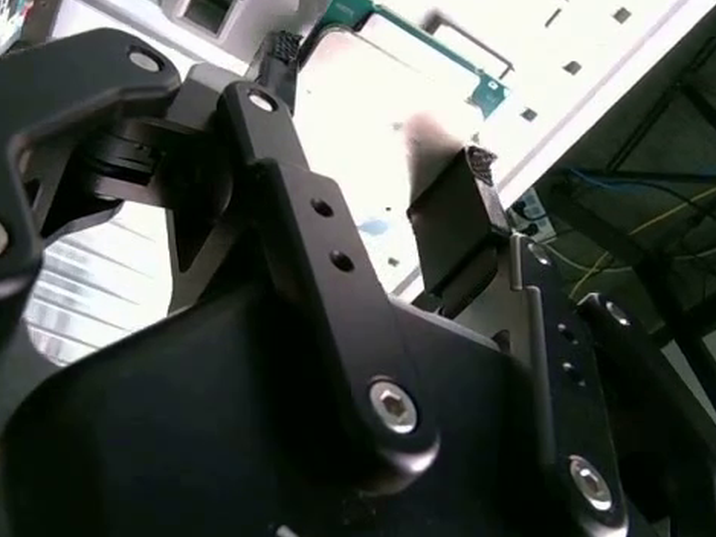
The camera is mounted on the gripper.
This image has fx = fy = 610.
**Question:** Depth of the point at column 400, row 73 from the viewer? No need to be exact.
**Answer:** The depth is 14 cm.

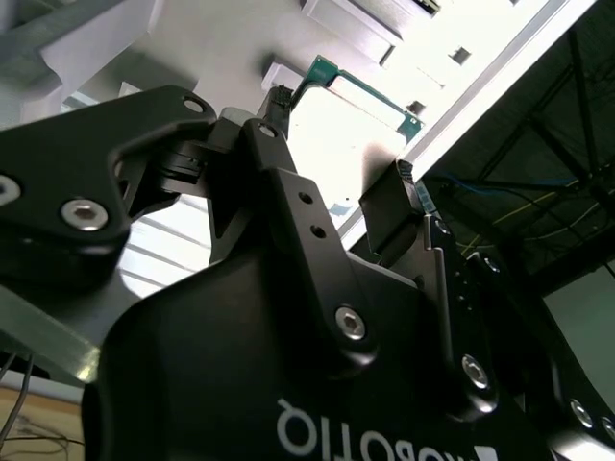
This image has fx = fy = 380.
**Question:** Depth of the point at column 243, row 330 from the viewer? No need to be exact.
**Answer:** The depth is 7 cm.

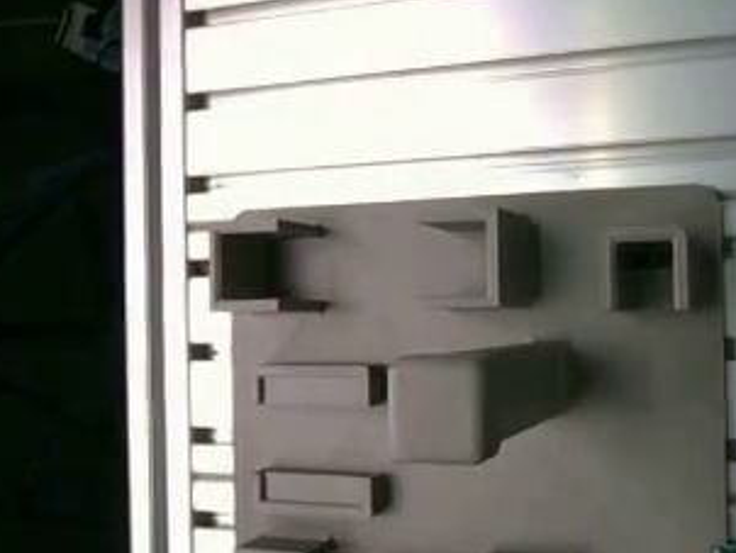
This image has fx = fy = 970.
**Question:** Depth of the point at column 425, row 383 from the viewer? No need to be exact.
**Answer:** The depth is 24 cm.

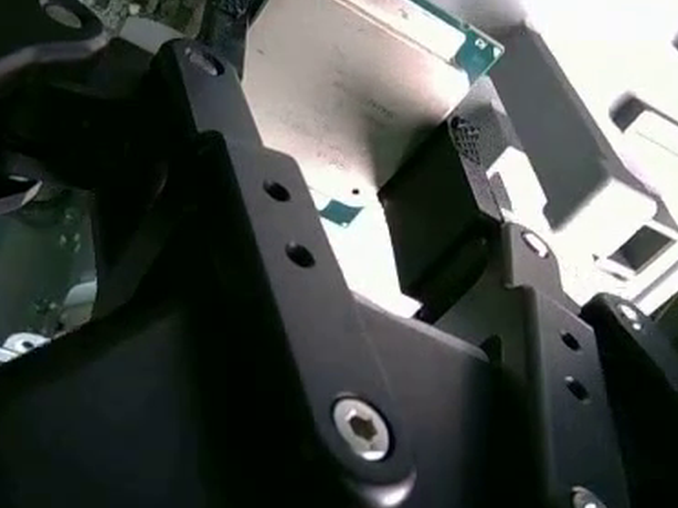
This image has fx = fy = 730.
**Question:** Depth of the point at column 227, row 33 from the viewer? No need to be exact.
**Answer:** The depth is 13 cm.

